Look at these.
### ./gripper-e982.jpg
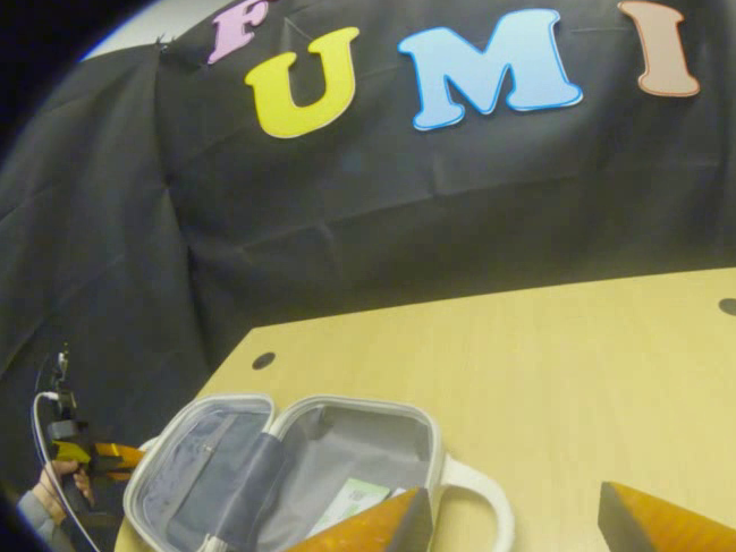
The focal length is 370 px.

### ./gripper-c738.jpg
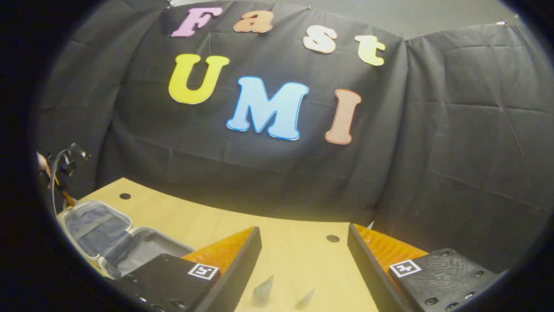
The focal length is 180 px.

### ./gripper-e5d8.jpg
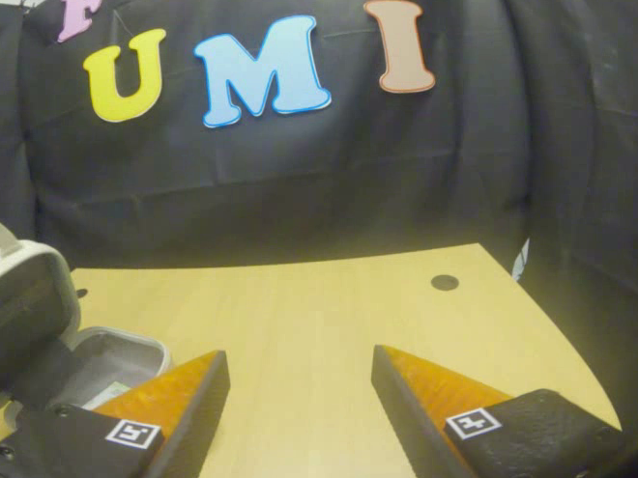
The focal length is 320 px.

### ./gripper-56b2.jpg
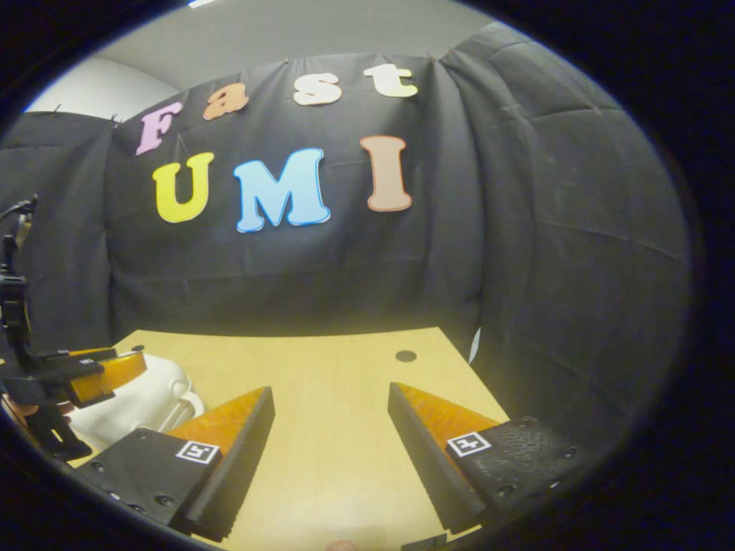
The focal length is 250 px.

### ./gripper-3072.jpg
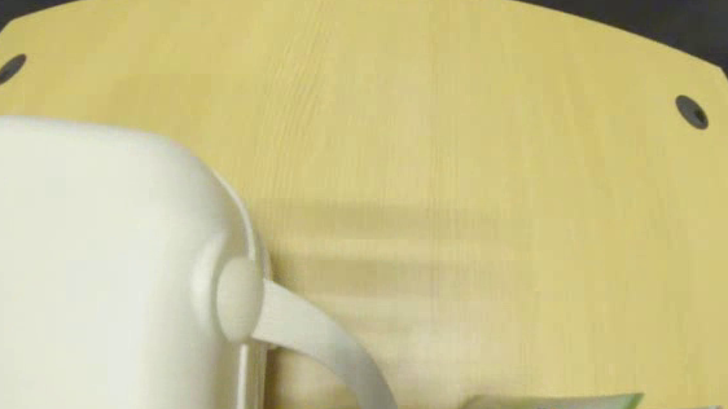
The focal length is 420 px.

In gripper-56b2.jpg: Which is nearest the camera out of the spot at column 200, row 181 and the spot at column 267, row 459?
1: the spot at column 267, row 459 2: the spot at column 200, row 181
1
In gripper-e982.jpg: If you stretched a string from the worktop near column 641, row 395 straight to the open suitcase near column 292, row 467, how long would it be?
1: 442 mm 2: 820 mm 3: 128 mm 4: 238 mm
1
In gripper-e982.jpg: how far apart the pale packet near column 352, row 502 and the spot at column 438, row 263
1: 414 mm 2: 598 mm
2
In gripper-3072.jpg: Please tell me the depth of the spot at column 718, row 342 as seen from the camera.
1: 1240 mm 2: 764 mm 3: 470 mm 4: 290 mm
4
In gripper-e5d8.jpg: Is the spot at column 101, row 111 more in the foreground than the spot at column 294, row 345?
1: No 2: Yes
1
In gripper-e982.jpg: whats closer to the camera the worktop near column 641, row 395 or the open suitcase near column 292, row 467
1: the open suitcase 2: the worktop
2
